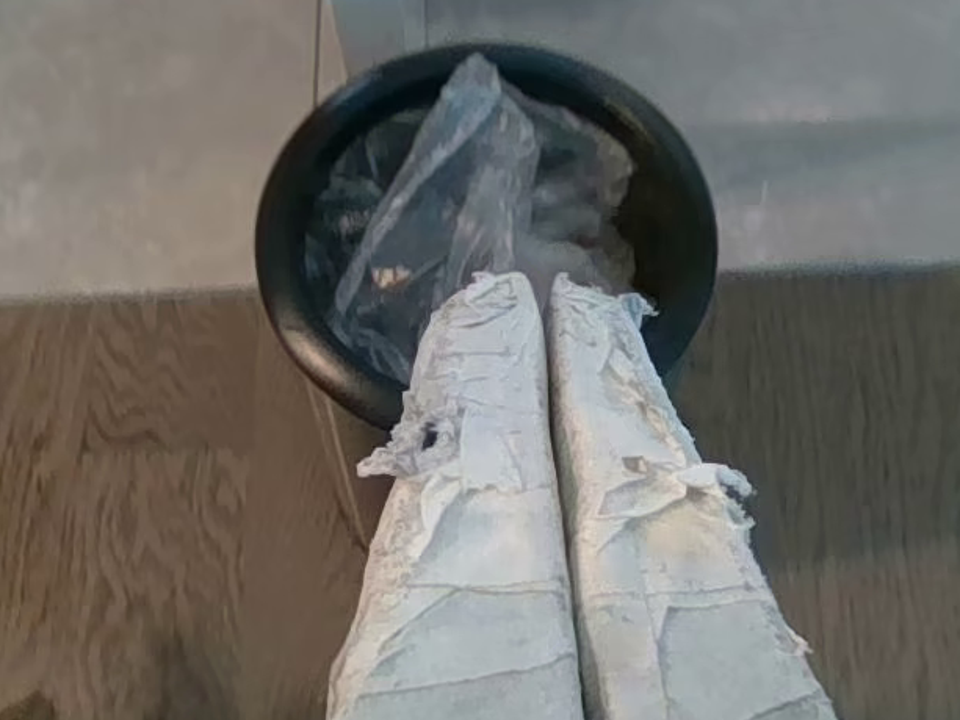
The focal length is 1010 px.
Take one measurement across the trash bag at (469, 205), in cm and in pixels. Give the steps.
Real size ≈ 16.8 cm
Edge pixels: (308, 273), (619, 144)
Size in the image = √((619 − 308)² + (273 − 144)²) = 337 px
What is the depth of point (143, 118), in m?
0.894
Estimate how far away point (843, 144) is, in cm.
86.8
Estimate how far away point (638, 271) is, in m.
0.495
